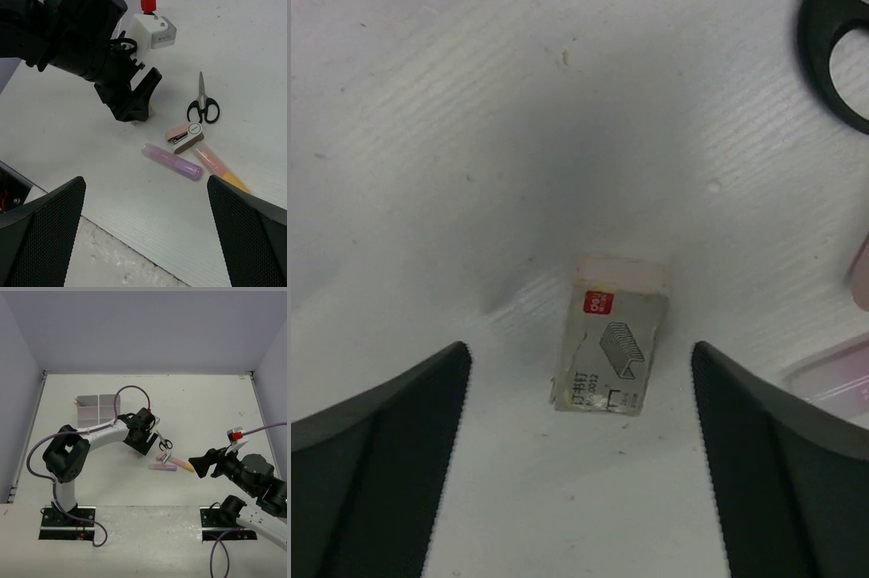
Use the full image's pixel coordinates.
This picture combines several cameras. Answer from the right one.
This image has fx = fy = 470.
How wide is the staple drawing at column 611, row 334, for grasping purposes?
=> 1.0 centimetres
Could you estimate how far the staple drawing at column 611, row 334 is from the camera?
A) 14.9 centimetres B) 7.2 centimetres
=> A
